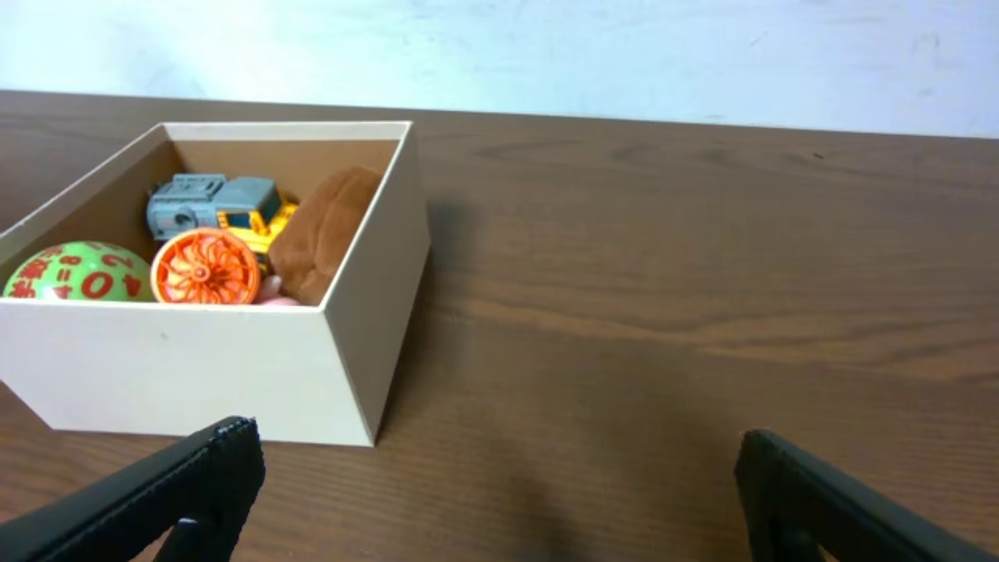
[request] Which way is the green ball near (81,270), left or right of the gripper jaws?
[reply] Left
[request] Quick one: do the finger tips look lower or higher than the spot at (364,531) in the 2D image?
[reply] Higher
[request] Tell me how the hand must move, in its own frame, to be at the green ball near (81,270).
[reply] 0.199 m left, 0.025 m down, 0.146 m forward
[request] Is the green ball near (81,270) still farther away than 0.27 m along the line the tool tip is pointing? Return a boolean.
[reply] False
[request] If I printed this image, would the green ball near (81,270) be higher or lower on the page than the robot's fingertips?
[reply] Higher
